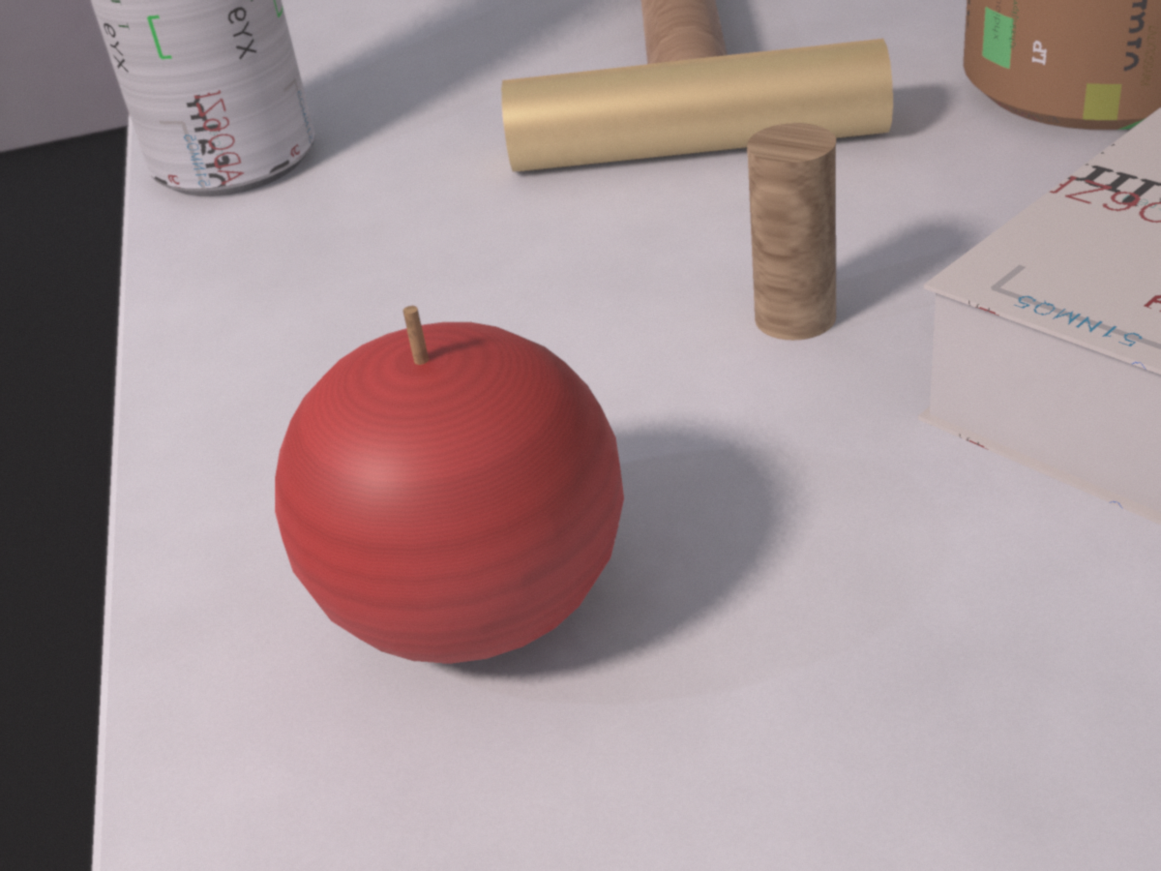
Check whether the distance from the camera to the hammer at [693, 95] is below 19 centimetres. No.
Distance of the cylinder at [793, 229] from the lens? No need to be exact. Write numbers in words. Thirty centimetres.
Along the viewing direction, how far away is point [581, 375]? No need to be exact. Write numbers in words. Thirty-two centimetres.
Estimate the camera's range to point [436, 248]. No need to be exact. Write numbers in words. Thirty-eight centimetres.
